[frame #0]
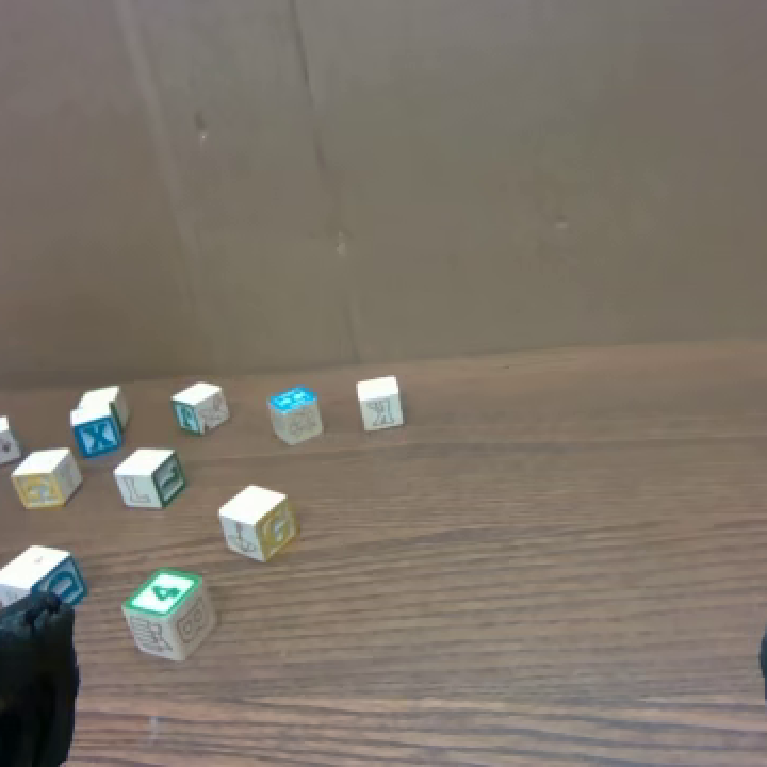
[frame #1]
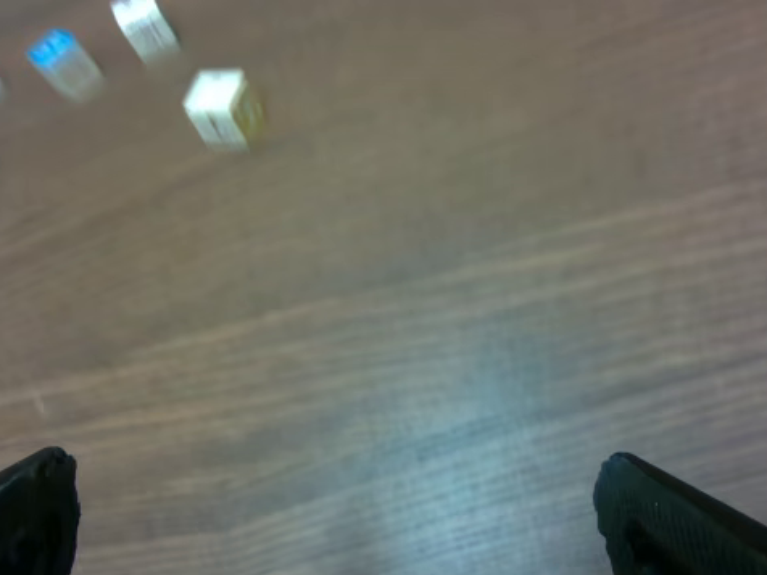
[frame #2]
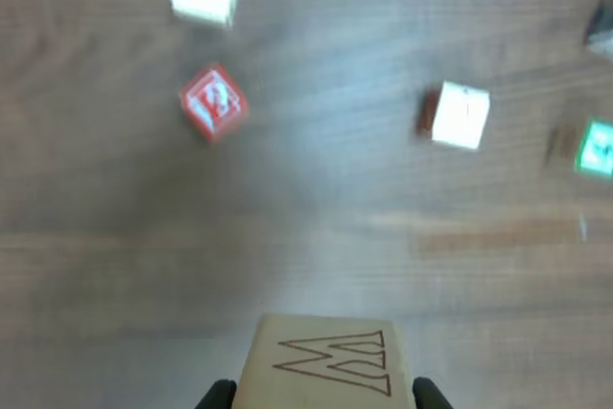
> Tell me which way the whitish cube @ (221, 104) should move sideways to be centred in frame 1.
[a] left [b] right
b
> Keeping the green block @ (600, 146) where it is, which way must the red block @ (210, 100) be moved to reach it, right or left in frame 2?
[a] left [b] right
b
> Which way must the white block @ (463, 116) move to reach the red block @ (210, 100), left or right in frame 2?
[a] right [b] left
b
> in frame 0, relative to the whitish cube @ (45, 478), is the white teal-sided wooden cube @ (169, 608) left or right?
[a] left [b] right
b
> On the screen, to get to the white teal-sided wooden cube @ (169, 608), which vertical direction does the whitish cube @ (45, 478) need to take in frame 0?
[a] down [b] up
a
